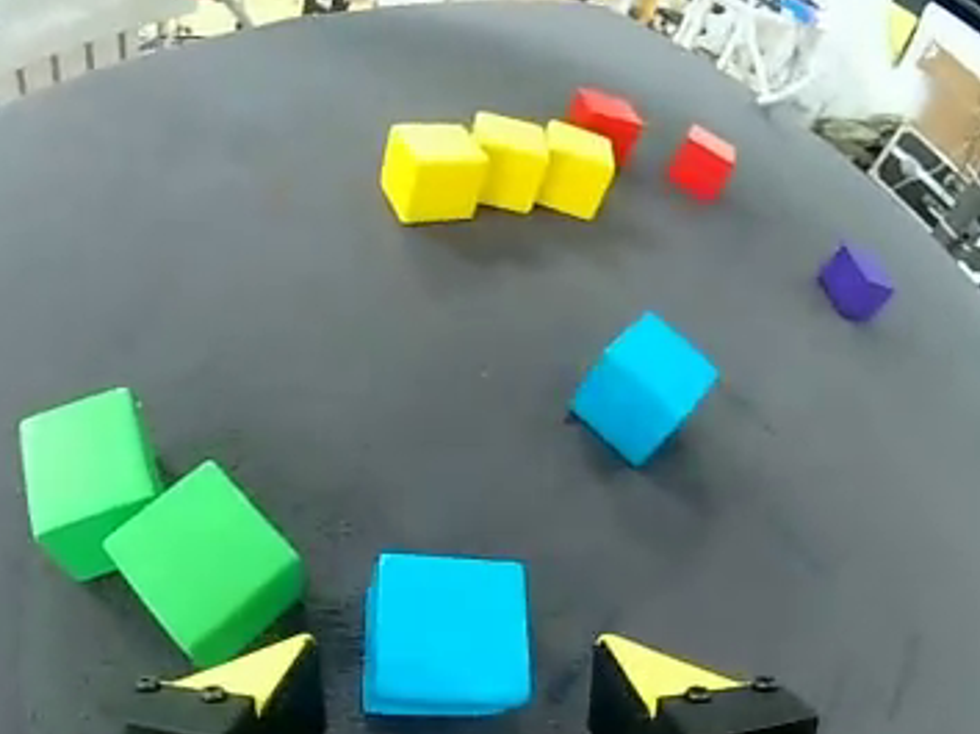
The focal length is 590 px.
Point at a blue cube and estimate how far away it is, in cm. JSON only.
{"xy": [654, 378], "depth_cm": 16.3}
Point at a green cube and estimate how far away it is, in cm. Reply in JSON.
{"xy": [211, 566], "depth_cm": 10.3}
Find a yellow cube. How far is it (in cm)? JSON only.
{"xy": [433, 178], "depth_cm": 20.3}
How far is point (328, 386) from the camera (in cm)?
16.8
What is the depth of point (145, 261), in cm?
17.6
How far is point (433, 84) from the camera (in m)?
0.298
